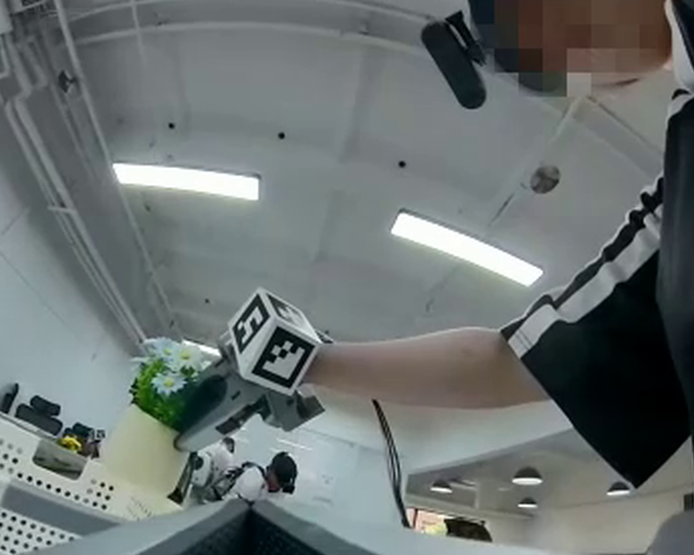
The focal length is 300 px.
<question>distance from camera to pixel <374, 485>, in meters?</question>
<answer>Maybe 4.65 m.</answer>
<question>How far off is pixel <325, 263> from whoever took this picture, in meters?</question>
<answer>Approximately 3.83 m.</answer>
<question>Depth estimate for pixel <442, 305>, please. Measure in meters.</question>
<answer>Its depth is about 4.08 m.</answer>
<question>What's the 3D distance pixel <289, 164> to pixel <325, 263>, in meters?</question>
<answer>Straight line: 1.32 m.</answer>
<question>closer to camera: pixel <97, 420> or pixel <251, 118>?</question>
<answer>The nearer one is pixel <251, 118>.</answer>
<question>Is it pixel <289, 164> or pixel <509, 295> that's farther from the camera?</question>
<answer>Farther: pixel <509, 295></answer>
